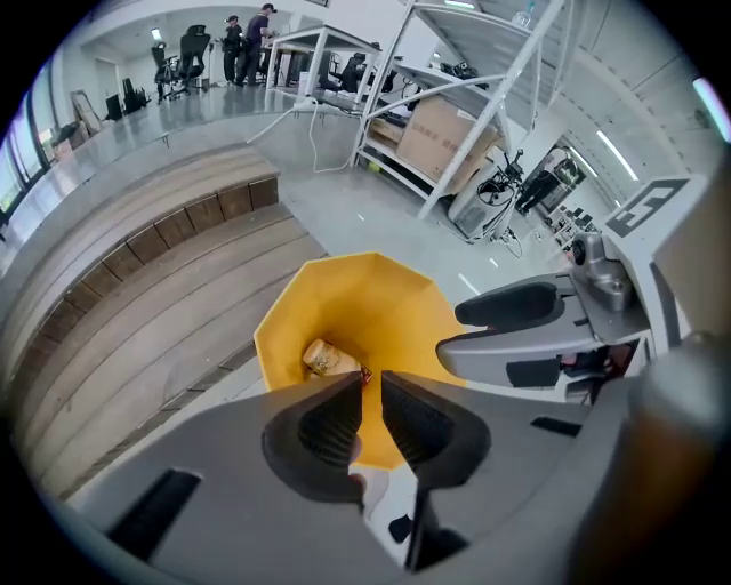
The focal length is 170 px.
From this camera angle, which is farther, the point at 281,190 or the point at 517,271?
the point at 517,271

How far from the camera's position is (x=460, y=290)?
695 mm

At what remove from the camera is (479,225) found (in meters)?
0.83

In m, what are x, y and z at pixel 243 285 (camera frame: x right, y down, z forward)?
(-0.267, -0.009, 0.323)

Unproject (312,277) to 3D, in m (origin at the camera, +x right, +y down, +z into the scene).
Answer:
(-0.064, -0.014, 0.193)

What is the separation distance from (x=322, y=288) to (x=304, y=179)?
781 mm

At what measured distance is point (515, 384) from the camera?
0.07 metres

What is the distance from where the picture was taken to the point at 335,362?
0.31 meters

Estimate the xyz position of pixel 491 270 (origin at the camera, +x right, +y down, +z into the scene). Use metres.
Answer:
(0.721, -0.111, 0.879)

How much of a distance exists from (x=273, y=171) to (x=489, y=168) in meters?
1.04

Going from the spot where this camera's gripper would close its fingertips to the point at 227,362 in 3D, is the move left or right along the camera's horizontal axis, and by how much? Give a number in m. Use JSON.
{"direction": "left", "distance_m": 0.267}

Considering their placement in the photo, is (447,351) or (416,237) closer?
(447,351)

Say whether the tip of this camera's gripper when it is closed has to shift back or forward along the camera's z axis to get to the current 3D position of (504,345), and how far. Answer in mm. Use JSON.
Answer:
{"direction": "back", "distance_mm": 34}

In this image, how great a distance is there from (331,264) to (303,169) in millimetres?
862

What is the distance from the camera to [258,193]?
39.8cm

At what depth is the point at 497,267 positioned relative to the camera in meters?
0.92

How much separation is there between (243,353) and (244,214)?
38.0 cm

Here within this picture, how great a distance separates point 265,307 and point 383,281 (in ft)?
0.80

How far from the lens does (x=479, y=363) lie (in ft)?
0.28

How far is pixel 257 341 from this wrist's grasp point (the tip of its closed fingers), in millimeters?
109

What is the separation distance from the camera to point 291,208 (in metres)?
0.61

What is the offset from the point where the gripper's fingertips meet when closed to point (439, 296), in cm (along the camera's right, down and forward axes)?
(8.6, -4.4, 10.9)

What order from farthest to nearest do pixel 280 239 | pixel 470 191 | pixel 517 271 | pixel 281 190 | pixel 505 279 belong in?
pixel 517 271
pixel 505 279
pixel 470 191
pixel 281 190
pixel 280 239

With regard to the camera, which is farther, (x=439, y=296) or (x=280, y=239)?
(x=280, y=239)

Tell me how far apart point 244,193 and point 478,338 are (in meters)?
0.56

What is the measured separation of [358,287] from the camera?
26.1 centimetres

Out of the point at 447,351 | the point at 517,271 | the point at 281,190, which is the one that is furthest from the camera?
the point at 517,271
